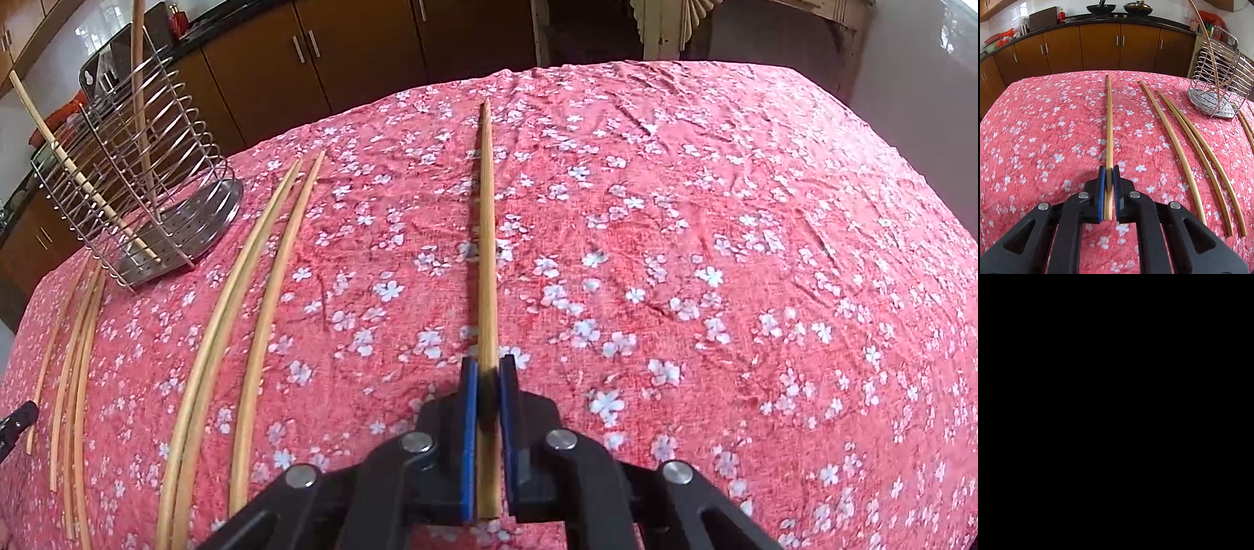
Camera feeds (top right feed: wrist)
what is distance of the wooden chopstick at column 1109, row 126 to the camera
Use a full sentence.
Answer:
Looking through the camera, the wooden chopstick at column 1109, row 126 is about 16.4 centimeters away.
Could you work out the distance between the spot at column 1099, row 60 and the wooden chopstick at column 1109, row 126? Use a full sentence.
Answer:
The spot at column 1099, row 60 and the wooden chopstick at column 1109, row 126 sit about 123.1 centimeters from each other.
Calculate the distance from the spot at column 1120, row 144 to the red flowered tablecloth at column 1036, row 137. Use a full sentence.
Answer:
The vector from the spot at column 1120, row 144 to the red flowered tablecloth at column 1036, row 137 has a length of 11.3 centimeters.
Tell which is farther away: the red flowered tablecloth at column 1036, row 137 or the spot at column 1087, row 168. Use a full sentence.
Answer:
Comparing how far the red flowered tablecloth at column 1036, row 137 and the spot at column 1087, row 168 are from the camera, the farther is the red flowered tablecloth at column 1036, row 137.
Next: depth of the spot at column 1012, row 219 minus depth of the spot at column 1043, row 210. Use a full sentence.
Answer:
Relative to the spot at column 1043, row 210, the spot at column 1012, row 219 is further back by 2.7 centimeters.
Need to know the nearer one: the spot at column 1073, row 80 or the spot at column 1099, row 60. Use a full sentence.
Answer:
Measured from the camera, the closer of the spot at column 1073, row 80 and the spot at column 1099, row 60 is the spot at column 1073, row 80.
